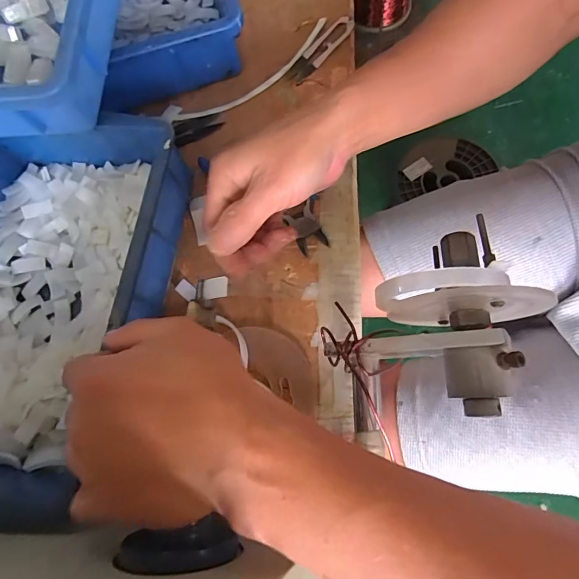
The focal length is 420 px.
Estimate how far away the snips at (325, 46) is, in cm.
45.6
